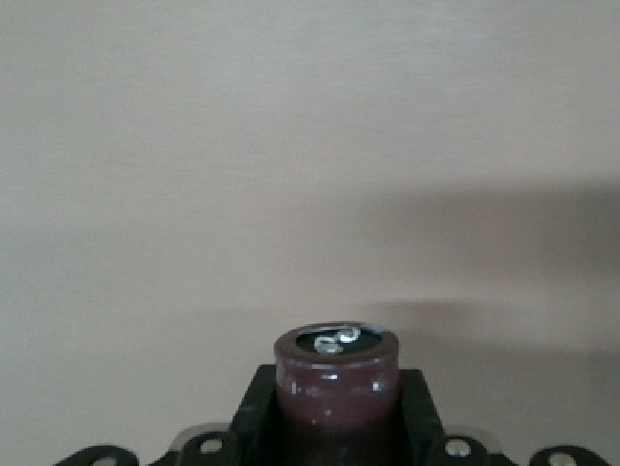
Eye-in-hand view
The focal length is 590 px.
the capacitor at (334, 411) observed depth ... 5 inches.
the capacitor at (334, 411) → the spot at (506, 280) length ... 4 inches.
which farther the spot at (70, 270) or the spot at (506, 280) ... The spot at (70, 270).
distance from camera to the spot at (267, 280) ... 9 inches.
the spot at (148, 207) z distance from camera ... 9 inches.
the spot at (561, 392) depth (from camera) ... 8 inches.
